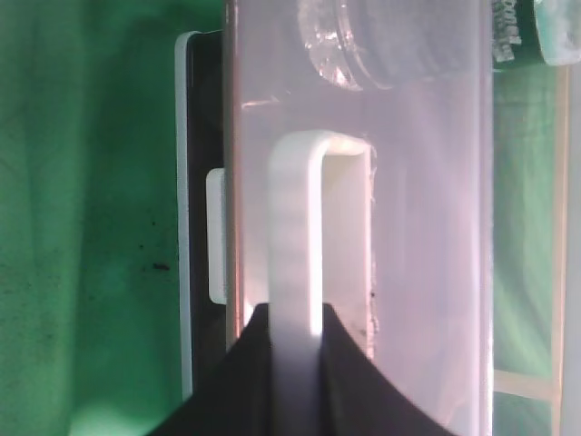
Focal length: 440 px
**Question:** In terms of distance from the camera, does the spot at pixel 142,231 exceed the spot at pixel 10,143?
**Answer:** yes

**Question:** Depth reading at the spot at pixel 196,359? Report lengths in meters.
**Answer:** 0.356 m

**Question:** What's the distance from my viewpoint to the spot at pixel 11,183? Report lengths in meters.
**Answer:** 0.232 m

